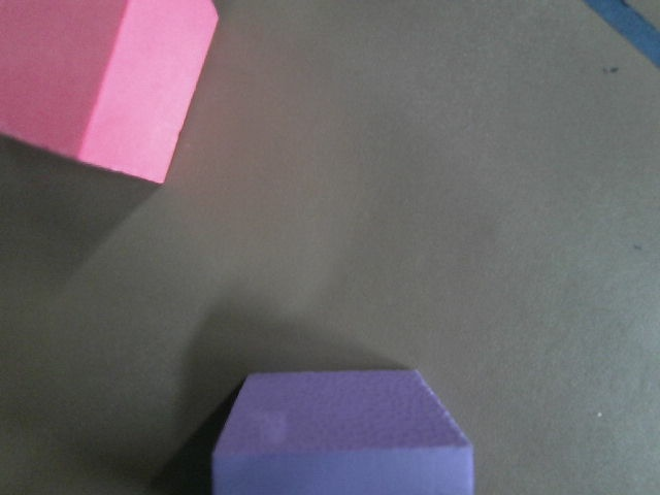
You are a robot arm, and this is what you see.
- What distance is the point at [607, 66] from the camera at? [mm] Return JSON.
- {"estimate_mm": 172}
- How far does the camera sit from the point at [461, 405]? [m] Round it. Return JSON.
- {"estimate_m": 0.17}
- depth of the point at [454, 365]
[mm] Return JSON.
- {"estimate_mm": 173}
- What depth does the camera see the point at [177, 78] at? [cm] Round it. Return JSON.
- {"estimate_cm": 15}
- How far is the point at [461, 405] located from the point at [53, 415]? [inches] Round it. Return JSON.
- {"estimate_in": 6}
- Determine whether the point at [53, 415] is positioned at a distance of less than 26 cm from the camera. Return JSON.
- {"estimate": true}
